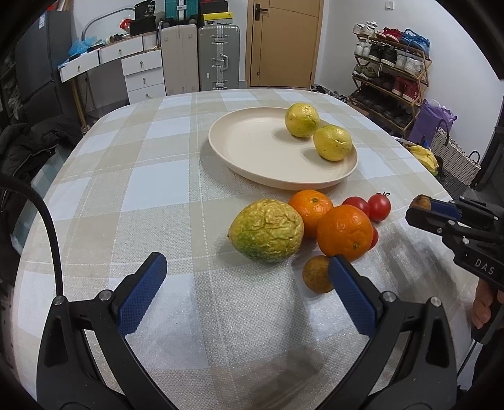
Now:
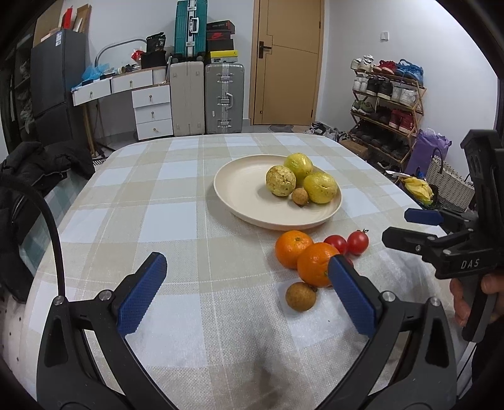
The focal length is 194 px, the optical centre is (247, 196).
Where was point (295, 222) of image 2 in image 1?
[308, 180]
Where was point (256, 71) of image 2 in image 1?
[252, 33]
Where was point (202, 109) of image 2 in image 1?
[195, 72]
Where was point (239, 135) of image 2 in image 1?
[236, 90]
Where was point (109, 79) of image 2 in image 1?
[97, 51]
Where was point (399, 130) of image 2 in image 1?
[403, 98]
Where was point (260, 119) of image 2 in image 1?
[256, 80]
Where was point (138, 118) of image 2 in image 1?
[129, 85]
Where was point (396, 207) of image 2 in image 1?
[410, 173]
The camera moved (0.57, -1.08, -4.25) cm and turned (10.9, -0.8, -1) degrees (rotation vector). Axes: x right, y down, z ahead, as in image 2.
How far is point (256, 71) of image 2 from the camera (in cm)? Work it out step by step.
Match in image 1: (252, 33)
Lens distortion: too large to triangulate
Depth ≈ 198.5 cm
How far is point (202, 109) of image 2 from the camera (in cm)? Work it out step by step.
Match in image 1: (195, 72)
Lens distortion: too large to triangulate
Depth ≈ 163.0 cm
